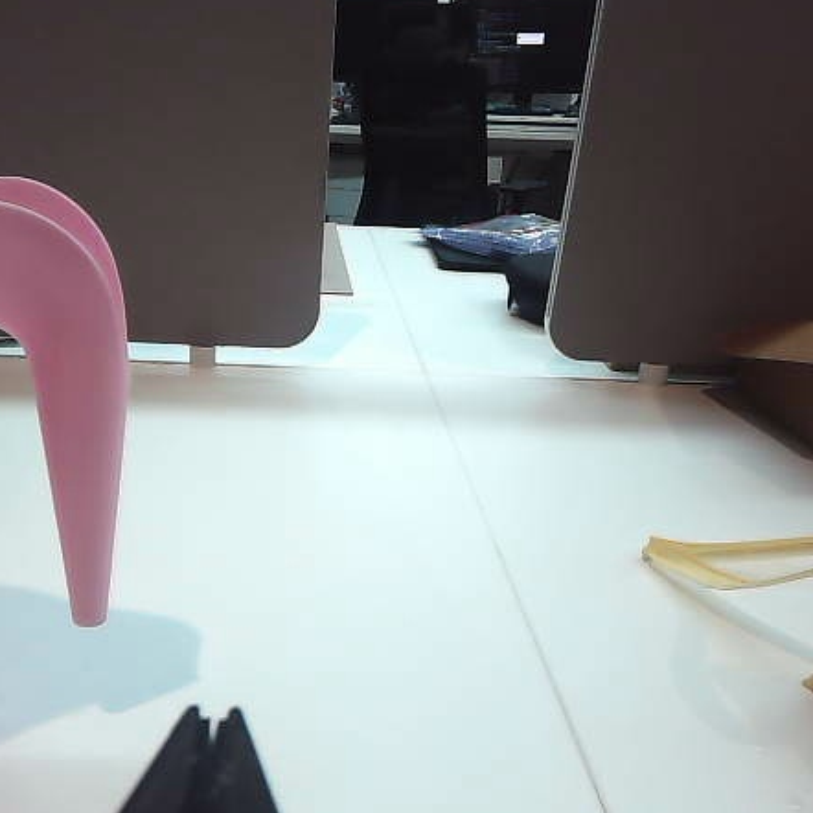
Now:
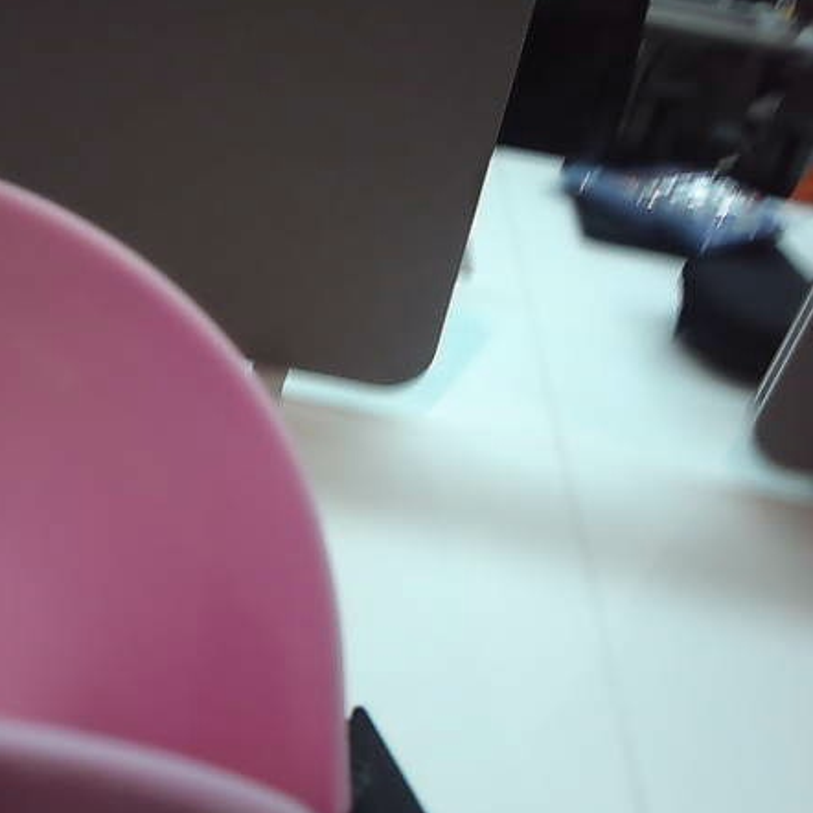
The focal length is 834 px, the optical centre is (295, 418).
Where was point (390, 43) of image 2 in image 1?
[248, 92]
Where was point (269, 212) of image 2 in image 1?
[185, 219]
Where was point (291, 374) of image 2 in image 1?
[218, 349]
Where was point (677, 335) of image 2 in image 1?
[512, 309]
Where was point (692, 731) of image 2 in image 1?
[518, 485]
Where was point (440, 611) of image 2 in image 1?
[343, 451]
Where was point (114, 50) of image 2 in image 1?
[65, 121]
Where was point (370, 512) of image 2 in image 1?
[288, 413]
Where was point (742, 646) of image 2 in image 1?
[554, 448]
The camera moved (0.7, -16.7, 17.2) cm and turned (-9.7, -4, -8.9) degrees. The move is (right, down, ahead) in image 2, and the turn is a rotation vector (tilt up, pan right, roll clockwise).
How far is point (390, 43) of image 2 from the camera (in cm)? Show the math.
In image 1: (248, 92)
Lens distortion: small
Corrected for the turn = (248, 92) rotated by (9.7, 4, 8.9) degrees = (372, -83)
Parallax in y = -83 - 43 = -126 px
Pixels from centre = -83 - 418 = -501 px
Depth = (focal length × move down - pixels from centre × move ahead) / parallax = (834 × (-16.7) - (-501) × 17.2) / (-126) = (-13927.8 - (-8617.2)) / (-126) = -5310.6 / (-126) = 42.1 cm
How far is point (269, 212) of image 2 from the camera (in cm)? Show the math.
In image 1: (185, 219)
Lens distortion: small
Corrected for the turn = (185, 219) rotated by (9.7, 4, 8.9) degrees = (284, 53)
Parallax in y = 53 - 212 = -159 px
Pixels from centre = 53 - 418 = -365 px
Depth = (focal length × move down - pixels from centre × move ahead) / parallax = (834 × (-16.7) - (-365) × 17.2) / (-159) = (-13927.8 - (-6278)) / (-159) = -7649.8 / (-159) = 48.1 cm
